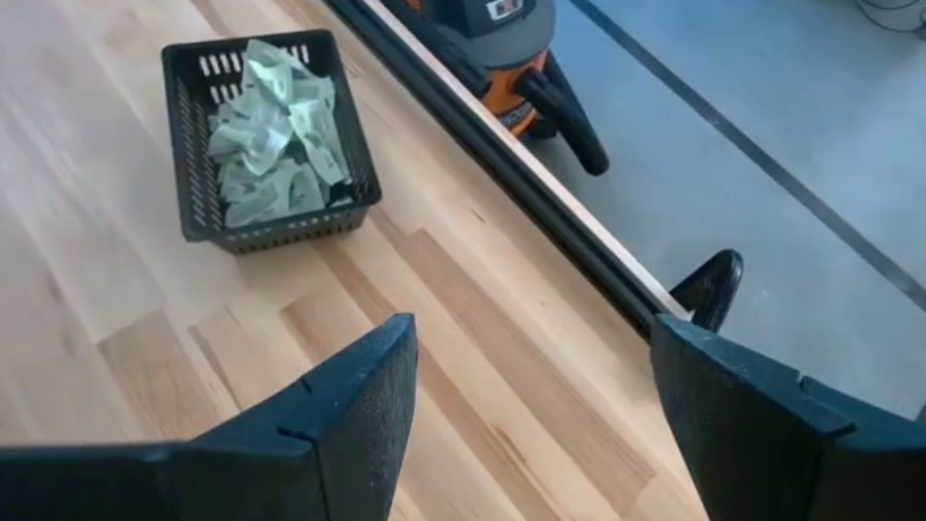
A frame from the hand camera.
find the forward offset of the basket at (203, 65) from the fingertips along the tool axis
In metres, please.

0.281 metres or so.

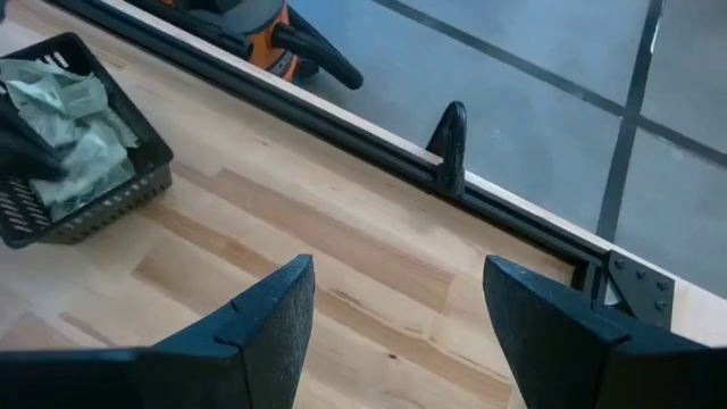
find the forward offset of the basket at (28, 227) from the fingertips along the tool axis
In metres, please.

0.137 metres or so.

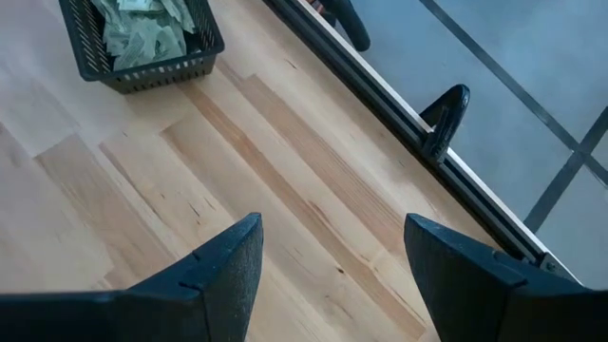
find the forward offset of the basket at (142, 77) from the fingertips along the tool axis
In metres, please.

0.176 metres or so.

